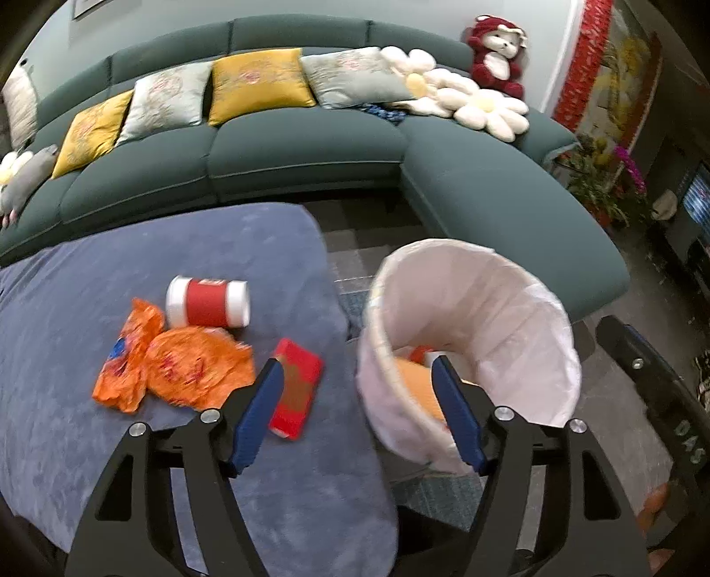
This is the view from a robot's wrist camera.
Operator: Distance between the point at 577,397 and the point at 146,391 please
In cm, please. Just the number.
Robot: 46.9
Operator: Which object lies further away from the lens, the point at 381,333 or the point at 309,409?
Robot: point at 309,409
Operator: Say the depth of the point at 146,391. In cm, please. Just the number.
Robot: 23.0
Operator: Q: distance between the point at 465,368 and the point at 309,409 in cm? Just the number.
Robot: 25.1
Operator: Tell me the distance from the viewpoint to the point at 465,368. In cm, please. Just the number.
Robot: 38.4
